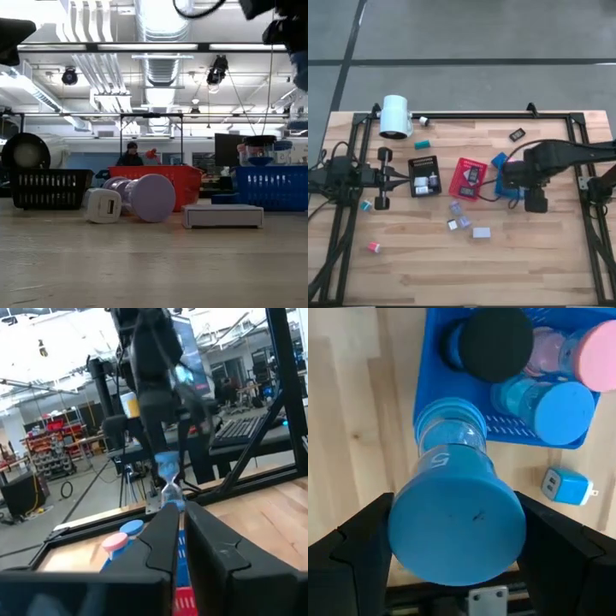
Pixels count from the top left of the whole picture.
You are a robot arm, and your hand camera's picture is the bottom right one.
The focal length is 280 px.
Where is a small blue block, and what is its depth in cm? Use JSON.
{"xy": [564, 486], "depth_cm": 29.5}
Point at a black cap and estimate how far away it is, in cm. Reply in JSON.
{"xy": [498, 342], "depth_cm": 16.7}
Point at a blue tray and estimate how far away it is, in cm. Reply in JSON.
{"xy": [431, 359], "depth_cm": 21.7}
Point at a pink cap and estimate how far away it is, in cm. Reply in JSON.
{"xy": [610, 350], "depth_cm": 17.7}
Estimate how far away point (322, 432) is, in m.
0.278
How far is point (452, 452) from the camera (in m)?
0.101
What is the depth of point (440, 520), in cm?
8.5
